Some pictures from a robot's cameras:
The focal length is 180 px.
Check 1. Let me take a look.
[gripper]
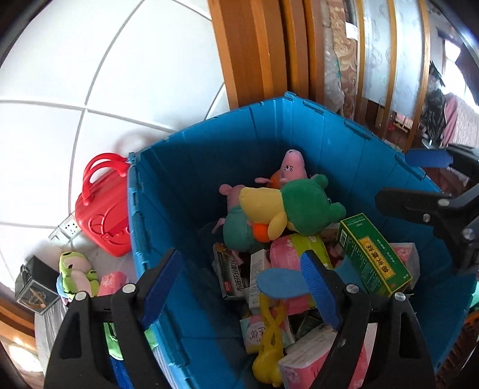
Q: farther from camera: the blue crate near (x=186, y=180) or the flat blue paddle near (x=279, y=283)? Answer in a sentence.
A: Between the flat blue paddle near (x=279, y=283) and the blue crate near (x=186, y=180), the one that lies farther from the camera is the blue crate.
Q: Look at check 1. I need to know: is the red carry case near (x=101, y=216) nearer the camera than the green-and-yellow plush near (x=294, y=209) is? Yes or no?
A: No.
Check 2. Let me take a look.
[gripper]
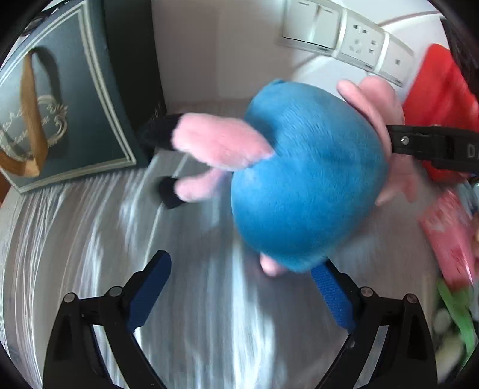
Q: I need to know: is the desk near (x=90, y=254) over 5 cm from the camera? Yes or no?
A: Yes.
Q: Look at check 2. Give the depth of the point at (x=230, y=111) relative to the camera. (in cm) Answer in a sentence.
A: From where the picture was taken, the point at (x=230, y=111) is about 20.8 cm away.
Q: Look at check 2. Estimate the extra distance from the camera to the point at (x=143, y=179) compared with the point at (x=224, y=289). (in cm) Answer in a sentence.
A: The depth gap between the point at (x=224, y=289) and the farther point at (x=143, y=179) is 4.0 cm.
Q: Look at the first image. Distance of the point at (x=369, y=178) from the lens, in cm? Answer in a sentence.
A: The point at (x=369, y=178) lies at roughly 27.9 cm from the camera.
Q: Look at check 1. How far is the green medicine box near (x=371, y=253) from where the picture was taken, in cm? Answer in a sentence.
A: Relative to the camera, the green medicine box near (x=371, y=253) sits at a depth of 20.8 cm.
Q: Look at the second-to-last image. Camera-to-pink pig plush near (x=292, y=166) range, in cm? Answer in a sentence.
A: The z-distance from the camera to the pink pig plush near (x=292, y=166) is 40.2 cm.
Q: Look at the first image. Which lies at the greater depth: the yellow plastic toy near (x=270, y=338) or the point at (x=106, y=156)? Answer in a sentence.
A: Of the yellow plastic toy near (x=270, y=338) and the point at (x=106, y=156), the more remote from the camera is the point at (x=106, y=156).
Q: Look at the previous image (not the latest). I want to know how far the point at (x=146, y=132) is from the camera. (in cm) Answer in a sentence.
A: Relative to the camera, the point at (x=146, y=132) sits at a depth of 50.6 cm.
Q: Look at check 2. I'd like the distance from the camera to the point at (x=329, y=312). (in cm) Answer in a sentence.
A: From the lens, the point at (x=329, y=312) is about 9.8 cm away.
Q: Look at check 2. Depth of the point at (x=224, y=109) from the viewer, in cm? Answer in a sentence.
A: The image puts the point at (x=224, y=109) at a depth of 20.9 cm.
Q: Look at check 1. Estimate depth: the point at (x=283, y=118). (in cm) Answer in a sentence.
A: The distance from the camera to the point at (x=283, y=118) is 43.0 cm.
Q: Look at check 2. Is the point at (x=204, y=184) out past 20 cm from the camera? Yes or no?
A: No.
